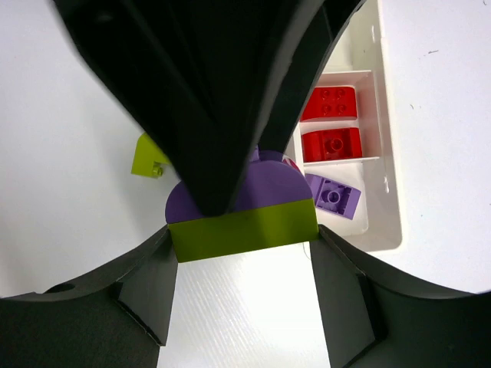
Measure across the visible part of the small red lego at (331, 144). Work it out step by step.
Actual size ≈ 3.1 cm
Endpoints: (330, 130), (333, 160)
Size in the image = √((333 - 330)² + (160 - 130)²) = 30 px
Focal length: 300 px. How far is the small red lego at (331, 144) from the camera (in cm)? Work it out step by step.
Distance from the camera = focal length × actual size / size in the image = 300 × 3.1 / 30 = 31.0 cm
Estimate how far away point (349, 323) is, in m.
0.09
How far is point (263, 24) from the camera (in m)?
0.06
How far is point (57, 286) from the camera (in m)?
0.08
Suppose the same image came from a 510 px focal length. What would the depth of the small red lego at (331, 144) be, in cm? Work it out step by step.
Distance from the camera = focal length × actual size / size in the image = 510 × 3.1 / 30 = 52.7 cm
